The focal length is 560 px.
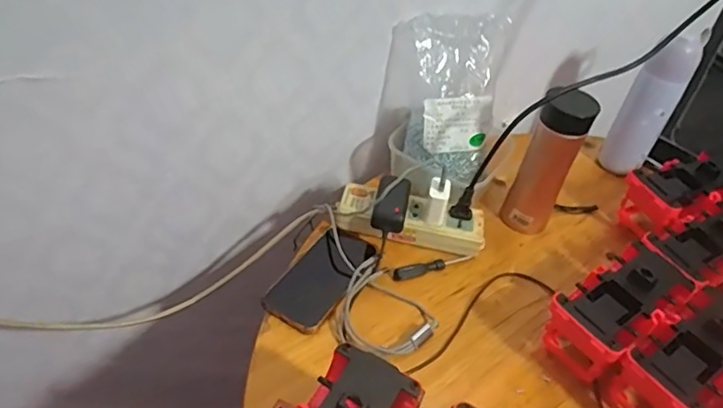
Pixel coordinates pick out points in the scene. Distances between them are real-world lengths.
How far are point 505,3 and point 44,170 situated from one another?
2.021 feet

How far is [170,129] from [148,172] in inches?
2.60

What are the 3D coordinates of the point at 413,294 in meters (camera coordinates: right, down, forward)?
(0.062, 0.107, 0.667)

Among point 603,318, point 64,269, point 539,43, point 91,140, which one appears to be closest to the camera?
point 603,318

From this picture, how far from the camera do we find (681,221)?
27.28 inches

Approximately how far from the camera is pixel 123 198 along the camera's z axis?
2.257 ft

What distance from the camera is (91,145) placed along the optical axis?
0.620m

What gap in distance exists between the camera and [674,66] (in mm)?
764

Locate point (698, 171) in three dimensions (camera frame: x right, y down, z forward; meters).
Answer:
(0.451, -0.043, 0.752)

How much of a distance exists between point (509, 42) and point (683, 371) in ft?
1.704

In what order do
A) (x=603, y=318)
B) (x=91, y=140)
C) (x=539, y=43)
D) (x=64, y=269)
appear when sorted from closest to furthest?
(x=603, y=318)
(x=91, y=140)
(x=64, y=269)
(x=539, y=43)

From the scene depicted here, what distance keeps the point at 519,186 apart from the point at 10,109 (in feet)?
1.911

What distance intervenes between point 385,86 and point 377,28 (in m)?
0.089

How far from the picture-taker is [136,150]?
65.2 cm

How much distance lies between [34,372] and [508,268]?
2.186 ft

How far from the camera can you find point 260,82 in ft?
2.173

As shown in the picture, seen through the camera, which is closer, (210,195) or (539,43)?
(210,195)

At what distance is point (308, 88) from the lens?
697 millimetres

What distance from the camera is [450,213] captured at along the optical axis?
28.02 inches

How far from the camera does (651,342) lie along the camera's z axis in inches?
21.92

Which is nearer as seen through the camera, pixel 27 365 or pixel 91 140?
pixel 91 140

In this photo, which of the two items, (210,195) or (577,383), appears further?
(210,195)

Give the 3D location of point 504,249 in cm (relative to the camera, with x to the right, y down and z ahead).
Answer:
(18.7, 6.0, 73.3)
